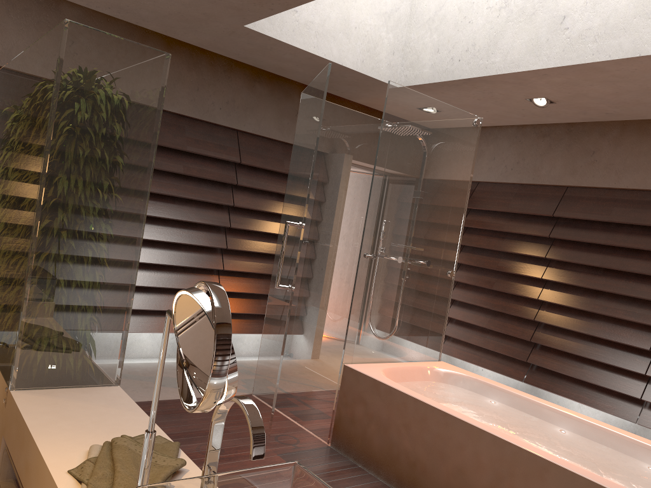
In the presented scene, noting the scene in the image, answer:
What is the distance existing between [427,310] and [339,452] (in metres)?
1.09

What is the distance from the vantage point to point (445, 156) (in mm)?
3690

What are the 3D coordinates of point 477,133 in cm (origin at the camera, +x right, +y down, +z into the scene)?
(104, -76, 385)

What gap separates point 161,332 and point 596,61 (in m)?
3.70

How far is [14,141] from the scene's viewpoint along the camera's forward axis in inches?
88.6

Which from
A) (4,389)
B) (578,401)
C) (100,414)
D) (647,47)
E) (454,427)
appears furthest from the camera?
(578,401)

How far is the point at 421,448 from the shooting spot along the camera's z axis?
111 inches

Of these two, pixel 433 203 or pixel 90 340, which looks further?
pixel 433 203

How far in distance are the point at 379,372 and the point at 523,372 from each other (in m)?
2.37

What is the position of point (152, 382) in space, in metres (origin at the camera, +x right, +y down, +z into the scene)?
(-1.22, 0.98, 3.98)

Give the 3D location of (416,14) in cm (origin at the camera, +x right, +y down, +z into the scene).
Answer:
(73, -184, 450)

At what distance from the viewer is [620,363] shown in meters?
4.44

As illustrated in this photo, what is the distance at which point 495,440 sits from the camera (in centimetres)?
251

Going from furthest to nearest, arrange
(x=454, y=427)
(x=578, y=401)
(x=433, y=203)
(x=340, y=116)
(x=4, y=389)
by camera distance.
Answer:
1. (x=578, y=401)
2. (x=340, y=116)
3. (x=433, y=203)
4. (x=454, y=427)
5. (x=4, y=389)

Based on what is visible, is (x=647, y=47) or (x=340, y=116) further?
(x=340, y=116)

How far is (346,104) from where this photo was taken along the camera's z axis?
5.62m

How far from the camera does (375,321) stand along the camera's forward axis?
11.5ft

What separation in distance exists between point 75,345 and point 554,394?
434cm

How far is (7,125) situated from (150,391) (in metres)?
2.04

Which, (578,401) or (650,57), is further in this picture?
(578,401)

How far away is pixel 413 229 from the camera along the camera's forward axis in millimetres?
3594

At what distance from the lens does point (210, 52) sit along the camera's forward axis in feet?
15.4

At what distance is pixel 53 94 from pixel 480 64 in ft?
9.90
